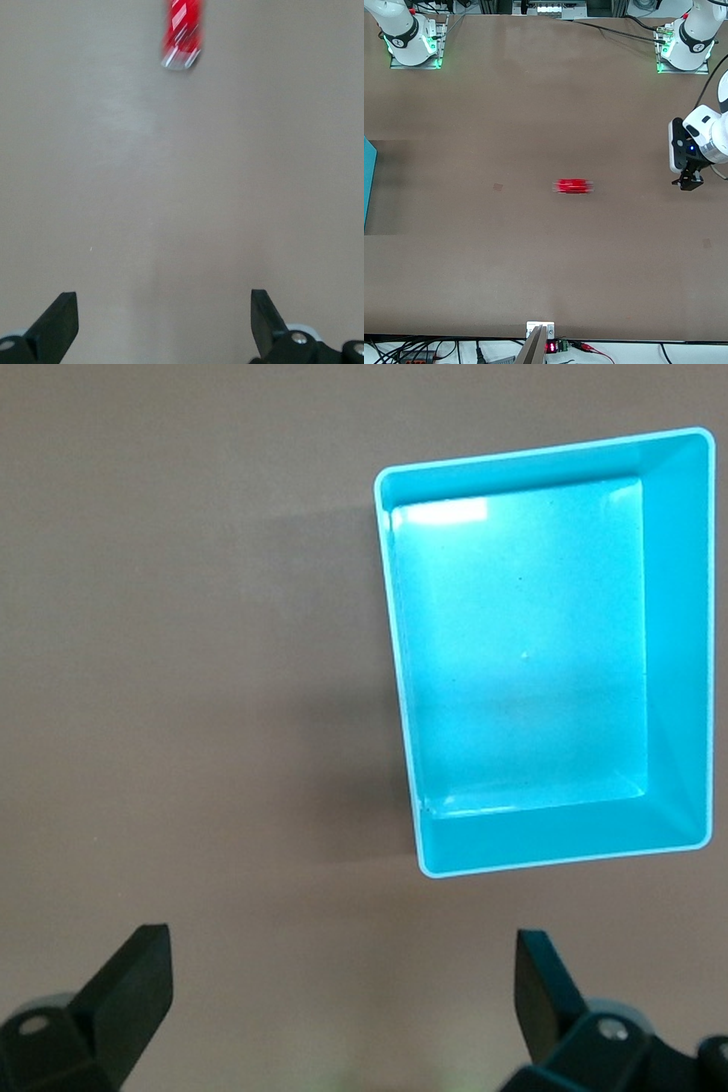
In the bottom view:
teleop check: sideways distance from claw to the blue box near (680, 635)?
0.248 metres to the right.

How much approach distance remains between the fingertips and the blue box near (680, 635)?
The blue box near (680, 635) is 0.314 metres ahead.

